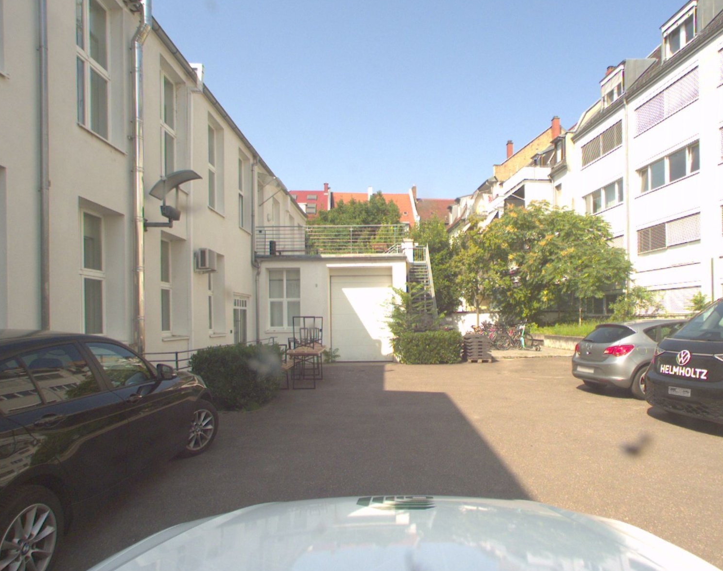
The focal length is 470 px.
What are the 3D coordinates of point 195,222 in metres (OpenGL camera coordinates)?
(-4.31, 1.61, -12.78)

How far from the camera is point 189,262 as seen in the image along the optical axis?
12142 millimetres

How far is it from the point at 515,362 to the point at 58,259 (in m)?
13.2

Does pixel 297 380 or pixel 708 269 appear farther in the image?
pixel 708 269

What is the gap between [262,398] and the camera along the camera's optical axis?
8120mm

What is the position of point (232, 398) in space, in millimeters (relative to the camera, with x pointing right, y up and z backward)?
(-2111, -1865, -7850)

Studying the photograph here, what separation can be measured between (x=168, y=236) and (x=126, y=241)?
2.13 m

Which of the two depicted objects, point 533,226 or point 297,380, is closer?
point 297,380

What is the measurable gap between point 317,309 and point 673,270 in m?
16.2

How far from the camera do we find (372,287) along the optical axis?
1855 centimetres

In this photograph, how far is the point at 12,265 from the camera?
21.6 ft

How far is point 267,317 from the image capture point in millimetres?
18226

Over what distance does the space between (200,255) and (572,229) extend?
60.3ft

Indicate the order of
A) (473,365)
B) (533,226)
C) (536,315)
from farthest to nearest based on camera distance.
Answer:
(536,315), (533,226), (473,365)

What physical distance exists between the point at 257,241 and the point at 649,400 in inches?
587

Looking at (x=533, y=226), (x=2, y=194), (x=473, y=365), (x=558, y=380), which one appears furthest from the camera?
(x=533, y=226)

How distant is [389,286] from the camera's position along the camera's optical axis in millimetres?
17127

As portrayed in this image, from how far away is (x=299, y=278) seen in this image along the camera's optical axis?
1868 cm

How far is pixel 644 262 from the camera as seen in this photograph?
22856 mm

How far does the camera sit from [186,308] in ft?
39.5

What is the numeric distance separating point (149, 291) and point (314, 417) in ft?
17.2

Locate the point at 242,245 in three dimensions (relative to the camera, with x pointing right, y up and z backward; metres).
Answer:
(-4.09, 1.33, -16.86)

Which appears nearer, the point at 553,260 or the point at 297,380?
the point at 297,380
